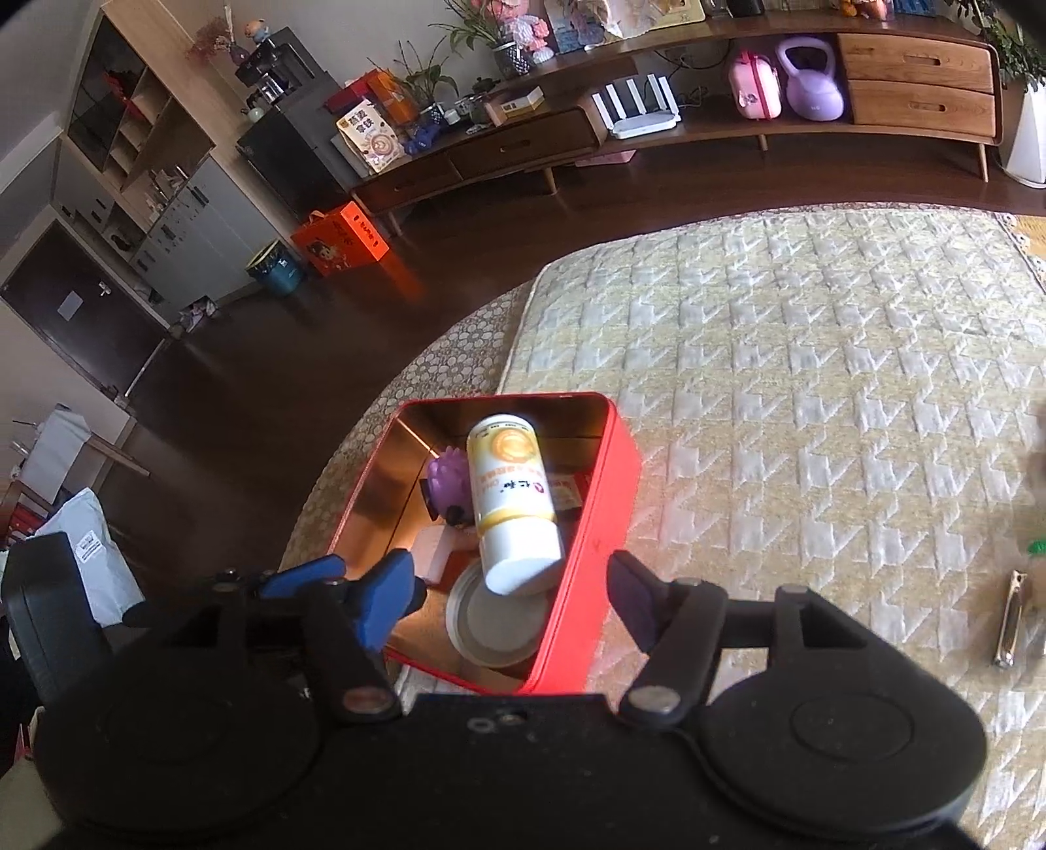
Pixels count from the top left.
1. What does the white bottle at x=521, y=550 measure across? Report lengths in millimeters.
My estimate is 42 millimeters.
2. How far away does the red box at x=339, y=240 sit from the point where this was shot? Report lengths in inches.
Its depth is about 79.3 inches.
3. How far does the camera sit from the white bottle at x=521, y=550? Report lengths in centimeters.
Approximately 23.7 centimeters.
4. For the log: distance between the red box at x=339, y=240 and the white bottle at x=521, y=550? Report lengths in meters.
Around 2.195 meters.
